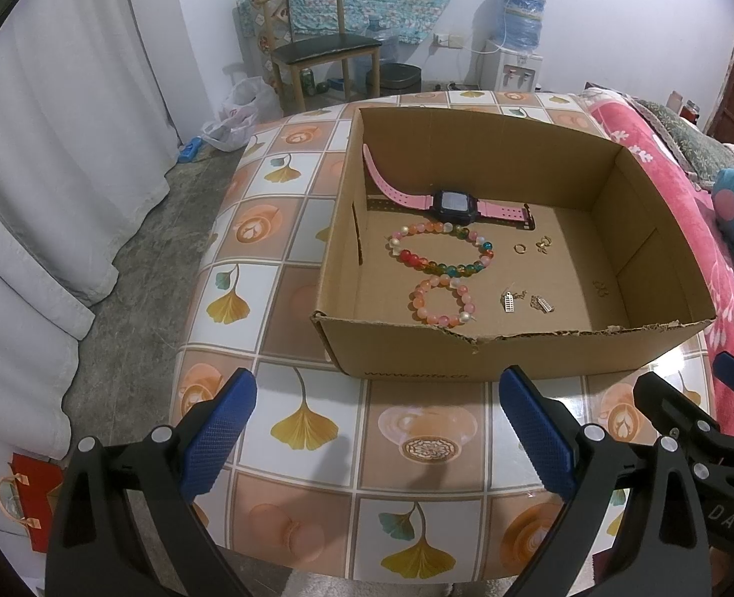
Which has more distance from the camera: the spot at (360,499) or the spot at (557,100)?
the spot at (557,100)
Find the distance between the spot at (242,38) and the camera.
115.6 centimeters
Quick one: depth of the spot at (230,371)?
24.0 centimeters
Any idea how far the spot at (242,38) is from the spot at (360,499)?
198.9 centimeters
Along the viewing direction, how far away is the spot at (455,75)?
143.2 centimeters
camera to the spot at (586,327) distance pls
23.7 centimeters
